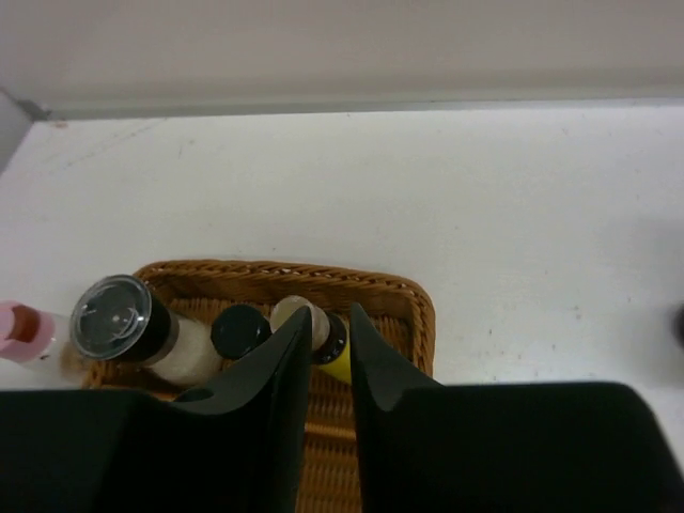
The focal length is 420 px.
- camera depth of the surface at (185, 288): 42 cm.
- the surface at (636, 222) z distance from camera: 39 cm.
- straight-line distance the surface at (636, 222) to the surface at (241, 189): 42 cm.
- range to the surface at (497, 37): 43 cm.
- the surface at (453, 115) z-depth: 49 cm.
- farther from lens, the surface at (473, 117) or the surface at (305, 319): The surface at (473, 117).
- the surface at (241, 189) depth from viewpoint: 50 cm.
